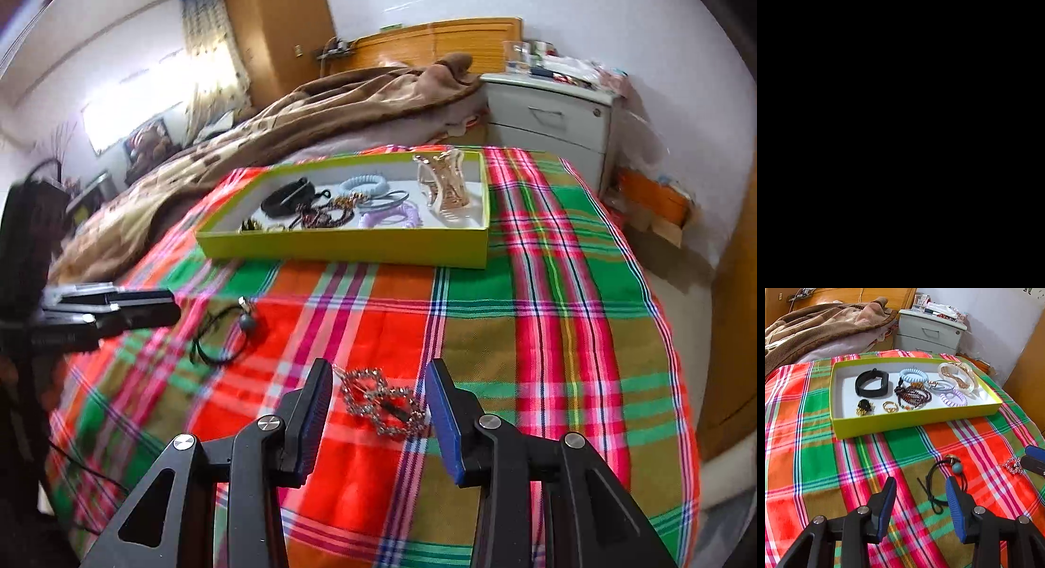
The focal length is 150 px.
Looking through the camera, the teal bead at (957, 468) is about 16.0 cm away.
Looking through the camera, the yellow-green tray at (918, 419) is about 19.3 cm away.
Looking through the camera, the surface at (987, 446) is about 20.4 cm away.
Looking through the camera, the surface at (1011, 435) is about 23.3 cm away.
Looking through the camera, the surface at (808, 452) is about 15.4 cm away.
Looking through the camera, the surface at (916, 561) is about 9.8 cm away.
The estimated depth of the surface at (950, 539) from the camera is 11.5 cm.
The surface at (822, 487) sits 13.0 cm from the camera.
